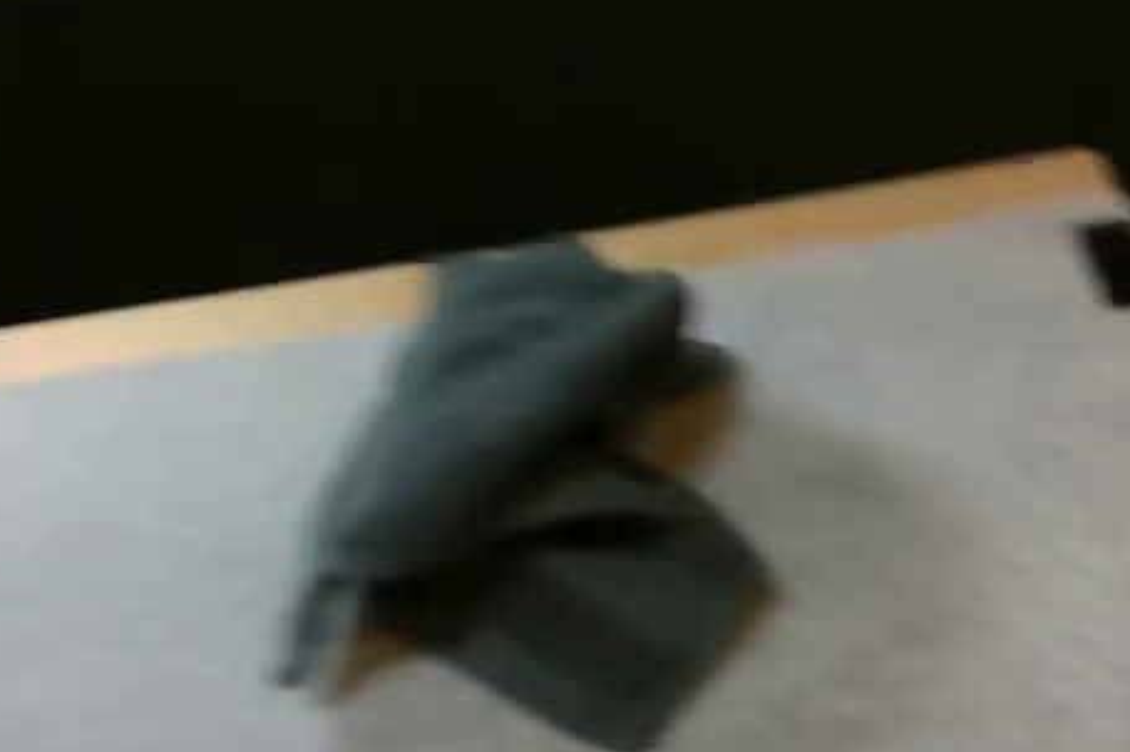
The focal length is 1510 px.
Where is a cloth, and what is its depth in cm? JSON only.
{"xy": [488, 527], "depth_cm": 49.3}
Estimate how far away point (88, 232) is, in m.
1.081
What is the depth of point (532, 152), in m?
0.960
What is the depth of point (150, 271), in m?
1.075
